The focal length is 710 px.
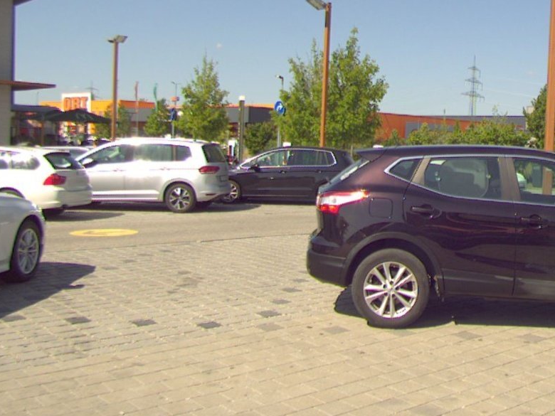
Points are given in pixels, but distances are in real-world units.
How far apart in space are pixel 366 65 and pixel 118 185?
917cm

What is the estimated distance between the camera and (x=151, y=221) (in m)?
14.6

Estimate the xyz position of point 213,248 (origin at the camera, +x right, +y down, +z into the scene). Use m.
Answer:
(-0.87, 0.56, 10.67)

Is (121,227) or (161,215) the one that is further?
(161,215)

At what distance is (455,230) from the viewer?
19.4 feet

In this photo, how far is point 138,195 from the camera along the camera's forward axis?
676 inches

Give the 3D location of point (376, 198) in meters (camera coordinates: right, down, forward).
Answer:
(0.87, -0.08, 6.13)

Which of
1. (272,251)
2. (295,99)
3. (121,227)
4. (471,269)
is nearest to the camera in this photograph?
(471,269)

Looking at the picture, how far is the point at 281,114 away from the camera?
24.8 metres

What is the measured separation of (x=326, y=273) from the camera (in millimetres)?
6255

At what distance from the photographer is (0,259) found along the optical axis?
773 centimetres

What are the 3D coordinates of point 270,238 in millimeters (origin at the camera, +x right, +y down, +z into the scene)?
(-88, 482, 11961)

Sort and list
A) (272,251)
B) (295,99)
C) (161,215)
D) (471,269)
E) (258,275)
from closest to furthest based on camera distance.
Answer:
(471,269)
(258,275)
(272,251)
(161,215)
(295,99)

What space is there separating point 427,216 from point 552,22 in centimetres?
632

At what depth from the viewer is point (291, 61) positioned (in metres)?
24.7

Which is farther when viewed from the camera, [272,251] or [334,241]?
[272,251]

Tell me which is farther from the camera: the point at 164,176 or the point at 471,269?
the point at 164,176

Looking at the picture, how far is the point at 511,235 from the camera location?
5.80 metres

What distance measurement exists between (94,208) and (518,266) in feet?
44.9

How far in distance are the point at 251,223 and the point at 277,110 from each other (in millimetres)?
11048

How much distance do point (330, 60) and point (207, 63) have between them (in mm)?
8307

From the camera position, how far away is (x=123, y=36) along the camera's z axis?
31974 millimetres

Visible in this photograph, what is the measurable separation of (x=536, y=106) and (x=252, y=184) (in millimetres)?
22409
